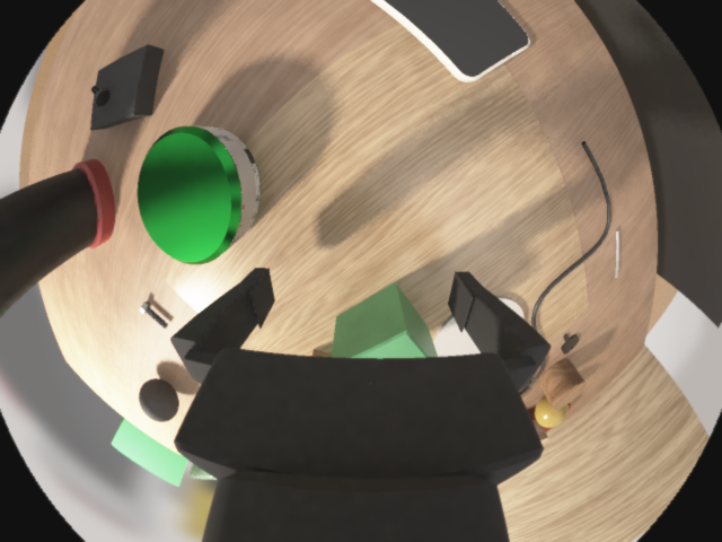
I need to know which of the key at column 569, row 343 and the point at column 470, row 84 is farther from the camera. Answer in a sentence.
Comparing the key at column 569, row 343 with the point at column 470, row 84, the object at greater depth is the key at column 569, row 343.
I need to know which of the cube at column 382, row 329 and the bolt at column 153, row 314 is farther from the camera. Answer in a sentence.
Comparing the cube at column 382, row 329 with the bolt at column 153, row 314, the object at greater depth is the bolt.
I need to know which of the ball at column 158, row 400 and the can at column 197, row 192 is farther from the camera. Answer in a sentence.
Comparing the ball at column 158, row 400 with the can at column 197, row 192, the object at greater depth is the ball.
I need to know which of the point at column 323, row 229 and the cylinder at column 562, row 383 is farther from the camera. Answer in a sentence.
Comparing the point at column 323, row 229 with the cylinder at column 562, row 383, the object at greater depth is the cylinder at column 562, row 383.
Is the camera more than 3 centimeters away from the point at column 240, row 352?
yes
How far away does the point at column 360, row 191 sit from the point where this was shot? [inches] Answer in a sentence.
The camera sees the point at column 360, row 191 at a depth of 5.5 inches.
